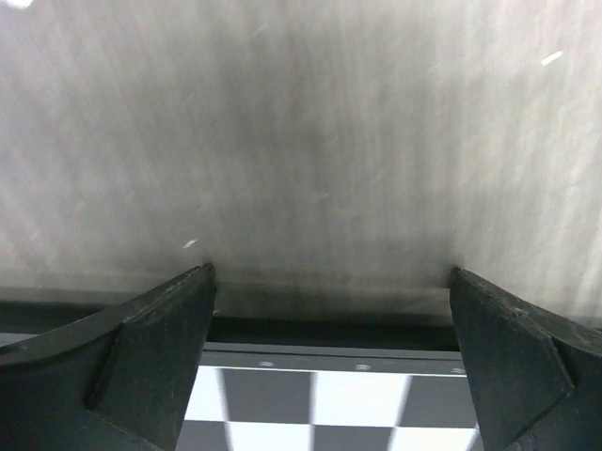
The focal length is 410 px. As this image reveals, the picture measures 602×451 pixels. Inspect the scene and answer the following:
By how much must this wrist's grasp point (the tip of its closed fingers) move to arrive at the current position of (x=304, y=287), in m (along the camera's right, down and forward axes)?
(-0.010, 0.004, 0.005)

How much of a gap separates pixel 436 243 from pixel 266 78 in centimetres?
7.7

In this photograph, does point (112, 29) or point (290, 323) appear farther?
point (290, 323)

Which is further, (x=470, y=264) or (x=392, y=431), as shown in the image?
(x=392, y=431)

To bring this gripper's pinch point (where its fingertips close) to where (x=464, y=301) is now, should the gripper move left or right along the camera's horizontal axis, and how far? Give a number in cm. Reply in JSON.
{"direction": "right", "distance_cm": 4.2}

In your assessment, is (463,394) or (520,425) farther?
(463,394)

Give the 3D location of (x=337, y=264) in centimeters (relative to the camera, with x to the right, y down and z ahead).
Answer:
(1.3, 1.4, 14.6)

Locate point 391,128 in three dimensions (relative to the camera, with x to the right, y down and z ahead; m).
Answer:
(0.026, -0.028, 0.116)

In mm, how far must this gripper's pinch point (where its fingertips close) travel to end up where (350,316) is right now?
23

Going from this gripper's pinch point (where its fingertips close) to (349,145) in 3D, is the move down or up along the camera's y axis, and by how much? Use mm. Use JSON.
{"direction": "up", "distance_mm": 43}

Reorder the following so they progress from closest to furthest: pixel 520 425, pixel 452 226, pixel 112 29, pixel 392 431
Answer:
pixel 520 425
pixel 112 29
pixel 452 226
pixel 392 431

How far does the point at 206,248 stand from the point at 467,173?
0.091 metres

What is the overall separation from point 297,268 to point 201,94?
0.067 m

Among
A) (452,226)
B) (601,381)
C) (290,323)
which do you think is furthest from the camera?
(290,323)

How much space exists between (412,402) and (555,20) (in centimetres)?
14.8

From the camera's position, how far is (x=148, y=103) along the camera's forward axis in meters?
0.118

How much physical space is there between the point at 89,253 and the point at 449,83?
133mm

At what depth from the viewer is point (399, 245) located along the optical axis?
13.9 centimetres

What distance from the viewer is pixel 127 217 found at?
0.141 meters

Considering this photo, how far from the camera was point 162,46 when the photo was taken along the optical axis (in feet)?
0.358

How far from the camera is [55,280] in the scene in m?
0.161

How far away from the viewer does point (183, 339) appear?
0.123 metres

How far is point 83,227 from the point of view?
0.477 ft

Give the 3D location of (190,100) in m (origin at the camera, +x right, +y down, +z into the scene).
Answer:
(-0.031, -0.035, 0.117)

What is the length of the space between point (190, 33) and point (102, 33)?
0.023m

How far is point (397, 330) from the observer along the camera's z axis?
159mm

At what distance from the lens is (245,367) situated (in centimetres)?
16.4
